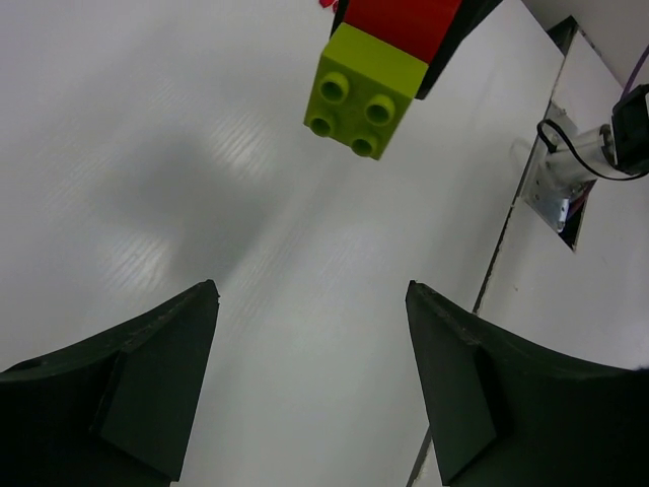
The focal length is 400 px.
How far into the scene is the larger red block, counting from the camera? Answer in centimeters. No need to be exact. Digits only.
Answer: 13
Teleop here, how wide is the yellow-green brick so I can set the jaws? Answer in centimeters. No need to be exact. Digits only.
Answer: 3
